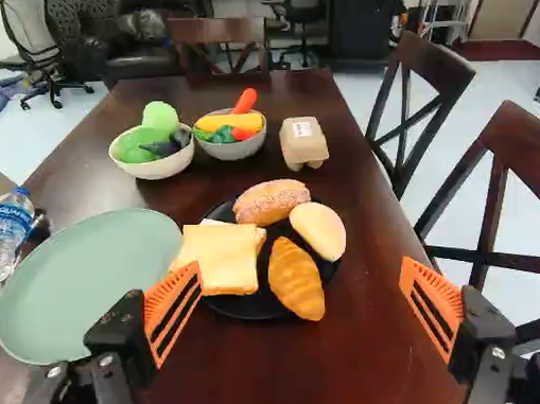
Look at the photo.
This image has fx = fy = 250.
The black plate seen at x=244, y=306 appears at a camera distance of 34.8 cm.
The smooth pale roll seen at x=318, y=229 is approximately 6.3 cm in width.
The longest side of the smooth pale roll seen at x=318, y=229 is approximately 10.4 cm.
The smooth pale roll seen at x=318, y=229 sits 38.5 cm from the camera.
